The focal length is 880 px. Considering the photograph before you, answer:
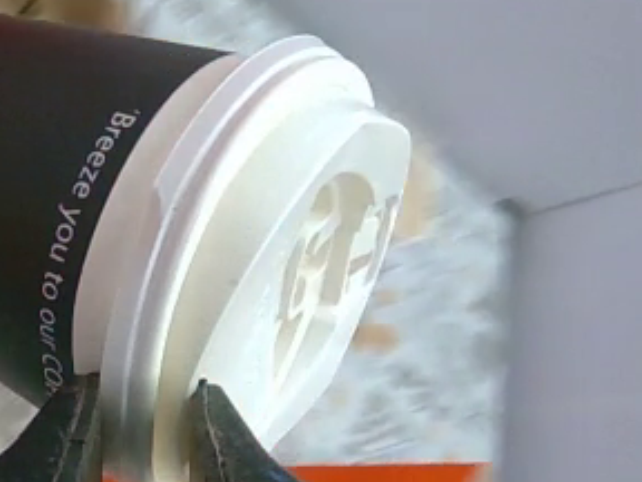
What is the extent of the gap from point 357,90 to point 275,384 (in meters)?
0.06

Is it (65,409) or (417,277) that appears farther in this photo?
(417,277)

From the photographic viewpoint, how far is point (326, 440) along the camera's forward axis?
72.1 centimetres

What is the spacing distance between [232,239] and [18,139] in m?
0.04

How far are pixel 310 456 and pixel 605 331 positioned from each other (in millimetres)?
408

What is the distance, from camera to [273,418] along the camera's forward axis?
173mm

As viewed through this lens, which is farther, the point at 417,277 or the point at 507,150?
the point at 507,150

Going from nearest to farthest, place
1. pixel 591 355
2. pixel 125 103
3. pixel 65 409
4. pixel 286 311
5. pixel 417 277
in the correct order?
pixel 65 409
pixel 125 103
pixel 286 311
pixel 417 277
pixel 591 355

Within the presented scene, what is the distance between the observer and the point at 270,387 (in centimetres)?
17.2

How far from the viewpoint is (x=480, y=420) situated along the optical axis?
914mm

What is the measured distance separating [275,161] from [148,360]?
3.7 cm

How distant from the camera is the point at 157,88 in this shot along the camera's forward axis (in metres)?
0.14

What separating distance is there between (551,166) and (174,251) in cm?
92.2

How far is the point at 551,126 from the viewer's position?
94.6cm

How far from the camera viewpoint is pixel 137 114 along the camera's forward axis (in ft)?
0.46

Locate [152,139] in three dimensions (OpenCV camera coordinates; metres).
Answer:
(-0.027, -0.016, 0.137)

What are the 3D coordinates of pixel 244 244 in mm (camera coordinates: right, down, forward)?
(-12, 1, 133)

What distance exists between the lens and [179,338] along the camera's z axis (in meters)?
0.13

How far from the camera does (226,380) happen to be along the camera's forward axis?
147 millimetres

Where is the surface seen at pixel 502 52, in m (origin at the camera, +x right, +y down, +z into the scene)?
(0.161, -0.171, 0.855)

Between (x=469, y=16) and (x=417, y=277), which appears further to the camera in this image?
(x=417, y=277)

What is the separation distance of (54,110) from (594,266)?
3.051 feet

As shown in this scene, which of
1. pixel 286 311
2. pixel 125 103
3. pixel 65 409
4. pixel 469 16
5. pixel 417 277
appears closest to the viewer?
pixel 65 409
